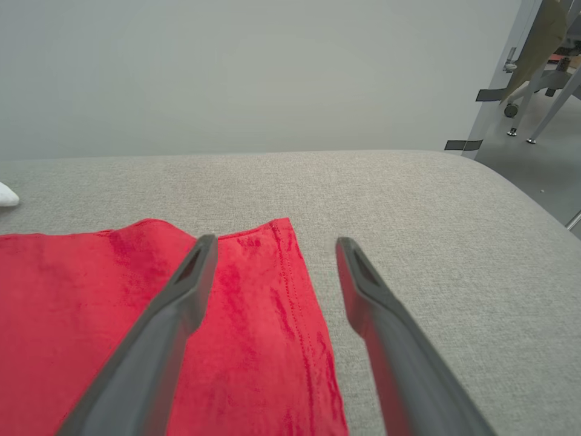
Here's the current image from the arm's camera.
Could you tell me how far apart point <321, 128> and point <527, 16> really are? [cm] I get 34.4cm.
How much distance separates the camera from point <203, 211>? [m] The camera is 0.266m from point <203, 211>.
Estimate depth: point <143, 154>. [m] The camera is 0.589m from point <143, 154>.
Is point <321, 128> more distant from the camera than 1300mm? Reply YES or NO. NO
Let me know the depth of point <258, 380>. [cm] About 15.5cm.
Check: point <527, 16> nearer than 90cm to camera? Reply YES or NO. YES
